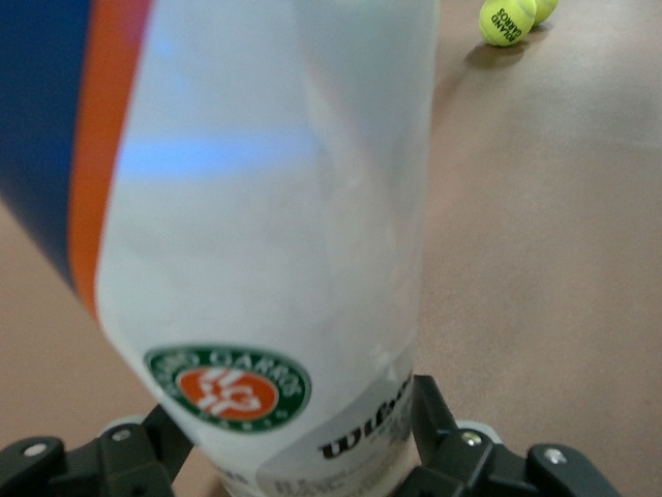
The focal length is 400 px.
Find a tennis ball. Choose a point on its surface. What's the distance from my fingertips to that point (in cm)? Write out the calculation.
Where the fingertips would meet: at (309, 404), depth: about 16.4 cm
Tennis ball: at (507, 20), depth: about 51.0 cm
Forward = object depth - fingertip depth = 51.0 - 16.4 = 34.6 cm
Right of the fingertips: about 23.2 cm
Down from the fingertips: about -36.1 cm
Distance = sqrt(forward^2 + right^2 + down^2) = sqrt(34.6^2 + 23.2^2 + (-36.1)^2) = 55.1 cm
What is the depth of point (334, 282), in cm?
7.0
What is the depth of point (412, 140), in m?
0.076
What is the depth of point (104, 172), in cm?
5.3
